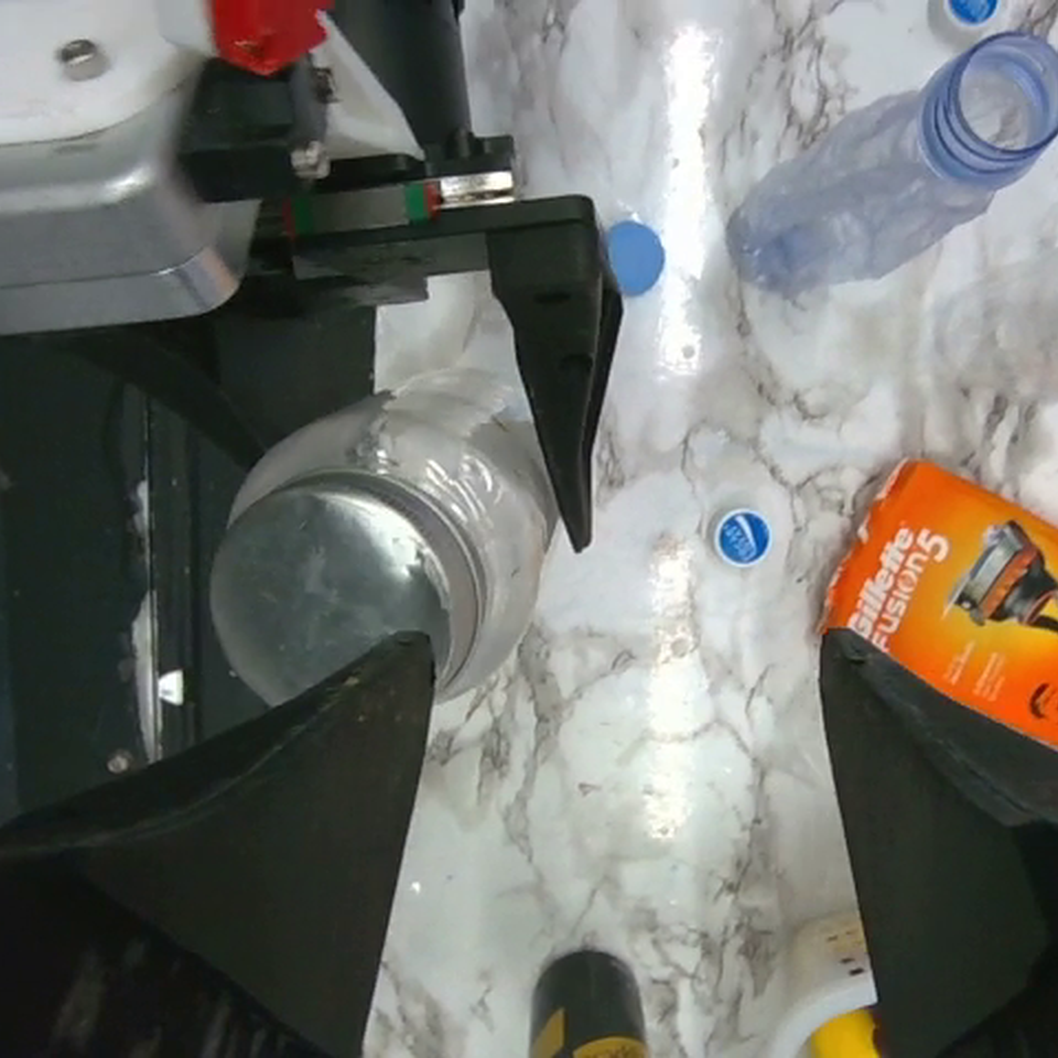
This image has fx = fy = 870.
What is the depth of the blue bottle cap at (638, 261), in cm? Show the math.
True size ≈ 3.2 cm
Edge pixels: (625, 220), (648, 289)
Size in pixels = √((648 - 625)² + (289 - 220)²) = 73 px
Distance = focal length · true size / size in pixels = 870 · 3.2 / 73 = 38.1 cm
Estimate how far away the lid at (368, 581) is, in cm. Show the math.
True size ≈ 5.1 cm
Edge pixels: (213, 596), (474, 572)
Size in pixels = √((474 - 213)² + (596 - 572)²) = 262 px
Distance = focal length · true size / size in pixels = 870 · 5.1 / 262 = 16.9 cm
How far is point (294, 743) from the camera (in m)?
0.095
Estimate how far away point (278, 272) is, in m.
0.213
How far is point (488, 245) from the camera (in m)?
0.170
